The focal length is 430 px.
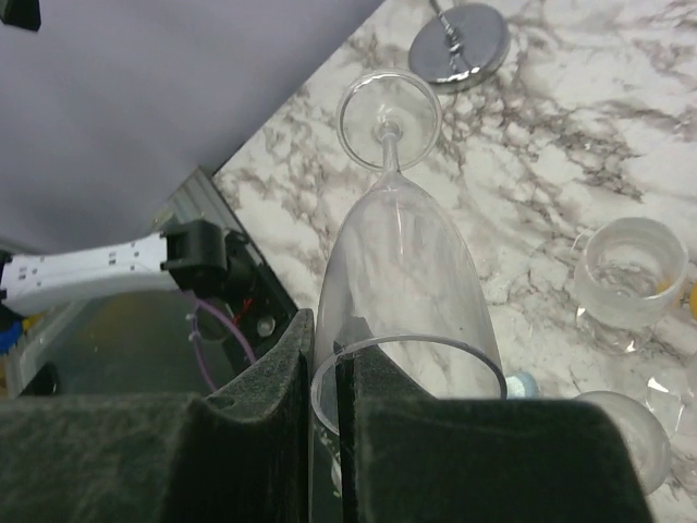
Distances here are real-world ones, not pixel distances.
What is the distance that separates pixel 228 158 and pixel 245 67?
0.175 metres

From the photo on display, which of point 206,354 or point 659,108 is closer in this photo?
point 659,108

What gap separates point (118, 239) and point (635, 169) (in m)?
0.839

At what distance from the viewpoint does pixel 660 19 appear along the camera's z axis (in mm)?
508

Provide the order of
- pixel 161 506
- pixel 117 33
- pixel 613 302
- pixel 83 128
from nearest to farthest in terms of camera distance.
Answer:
pixel 161 506 < pixel 613 302 < pixel 117 33 < pixel 83 128

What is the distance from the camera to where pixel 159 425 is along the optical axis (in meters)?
0.033

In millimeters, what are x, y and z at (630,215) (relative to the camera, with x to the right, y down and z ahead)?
(295, -51, 448)

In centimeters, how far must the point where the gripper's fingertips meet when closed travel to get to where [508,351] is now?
36.2

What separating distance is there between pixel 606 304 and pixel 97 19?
69.9cm

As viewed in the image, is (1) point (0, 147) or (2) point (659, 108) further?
(1) point (0, 147)

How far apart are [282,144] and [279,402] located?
0.703 metres

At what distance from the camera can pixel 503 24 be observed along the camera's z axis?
58.8cm

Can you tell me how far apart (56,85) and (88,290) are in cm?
31.0

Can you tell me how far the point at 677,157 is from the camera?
446mm

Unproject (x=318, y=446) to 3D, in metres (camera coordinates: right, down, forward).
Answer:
(-0.006, 0.034, 0.079)

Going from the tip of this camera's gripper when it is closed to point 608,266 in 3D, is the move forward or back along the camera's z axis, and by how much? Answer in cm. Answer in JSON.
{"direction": "forward", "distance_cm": 14.2}

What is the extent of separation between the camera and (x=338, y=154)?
665 millimetres

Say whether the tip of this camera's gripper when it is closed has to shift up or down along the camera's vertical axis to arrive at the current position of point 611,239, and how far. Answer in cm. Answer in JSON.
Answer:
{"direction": "up", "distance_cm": 3.5}

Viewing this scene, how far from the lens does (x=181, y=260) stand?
52.3 cm

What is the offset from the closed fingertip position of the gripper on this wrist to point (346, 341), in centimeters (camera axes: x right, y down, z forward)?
(0.6, 0.2, -3.9)

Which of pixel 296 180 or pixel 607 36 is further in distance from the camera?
pixel 296 180

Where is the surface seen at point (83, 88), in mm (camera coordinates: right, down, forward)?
(-395, -258, 626)

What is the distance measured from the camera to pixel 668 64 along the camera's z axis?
1.590 ft

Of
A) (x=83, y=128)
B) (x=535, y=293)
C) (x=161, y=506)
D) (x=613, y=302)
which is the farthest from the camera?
(x=83, y=128)

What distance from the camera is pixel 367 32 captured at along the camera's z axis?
0.733 meters

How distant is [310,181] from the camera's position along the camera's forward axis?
26.41 inches

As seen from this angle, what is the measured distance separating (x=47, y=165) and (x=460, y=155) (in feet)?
2.064
